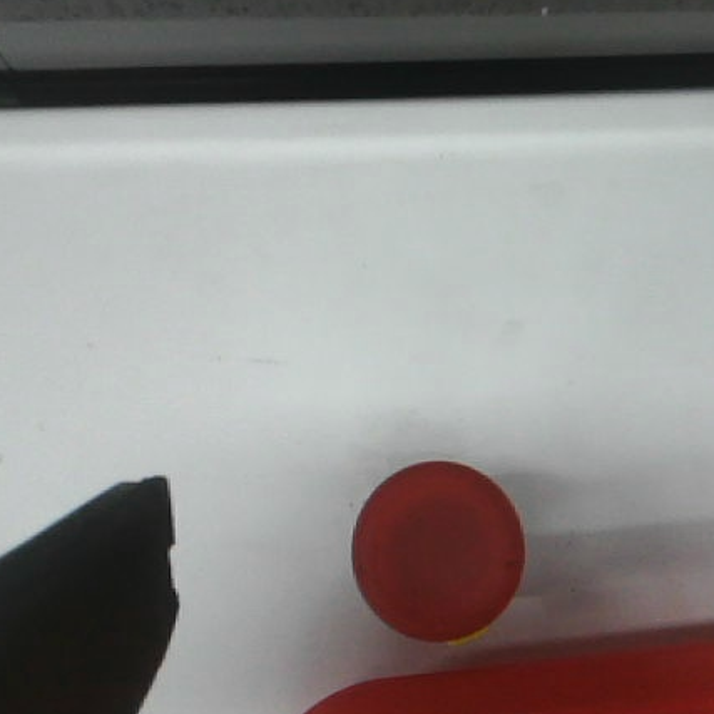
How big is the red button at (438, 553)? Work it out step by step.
Actual size ≈ 3.8 cm
Opposite edges: (438, 462), (438, 641)
Size in the image = 641 − 462 = 179 px
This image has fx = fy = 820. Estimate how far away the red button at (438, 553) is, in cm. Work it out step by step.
Depth = focal length × actual size / size in the image = 820 × 3.8 / 179 = 17.4 cm
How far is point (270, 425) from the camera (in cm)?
26.1
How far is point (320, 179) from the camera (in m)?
0.283
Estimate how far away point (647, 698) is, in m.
0.222
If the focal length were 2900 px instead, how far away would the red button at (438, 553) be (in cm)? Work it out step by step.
Depth = focal length × actual size / size in the image = 2900 × 3.8 / 179 = 61.6 cm
